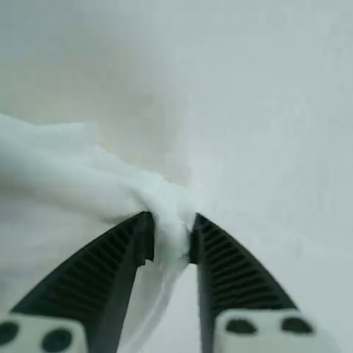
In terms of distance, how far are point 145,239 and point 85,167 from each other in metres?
0.037

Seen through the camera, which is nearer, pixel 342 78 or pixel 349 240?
pixel 342 78

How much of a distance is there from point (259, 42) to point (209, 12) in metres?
0.020

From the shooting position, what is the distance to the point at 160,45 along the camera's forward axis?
0.117 meters

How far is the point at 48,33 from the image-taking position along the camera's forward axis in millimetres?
116

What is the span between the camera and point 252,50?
0.384ft

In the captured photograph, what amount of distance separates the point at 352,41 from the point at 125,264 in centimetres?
10.6

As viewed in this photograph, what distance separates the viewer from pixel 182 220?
0.443 ft

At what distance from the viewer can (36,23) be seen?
0.115 metres

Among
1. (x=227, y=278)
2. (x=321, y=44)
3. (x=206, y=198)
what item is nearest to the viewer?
(x=227, y=278)

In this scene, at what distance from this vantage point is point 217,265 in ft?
0.328

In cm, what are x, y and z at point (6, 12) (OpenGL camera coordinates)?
(-5.8, 5.7, -11.4)

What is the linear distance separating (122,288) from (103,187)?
43 mm

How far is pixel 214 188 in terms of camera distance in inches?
5.55

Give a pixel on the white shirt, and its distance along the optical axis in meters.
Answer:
[40,169], 0.127 meters

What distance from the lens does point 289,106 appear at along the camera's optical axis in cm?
12.6

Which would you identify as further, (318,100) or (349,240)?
(349,240)

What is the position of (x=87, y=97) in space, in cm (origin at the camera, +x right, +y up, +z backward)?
(-3.4, 3.0, -12.6)
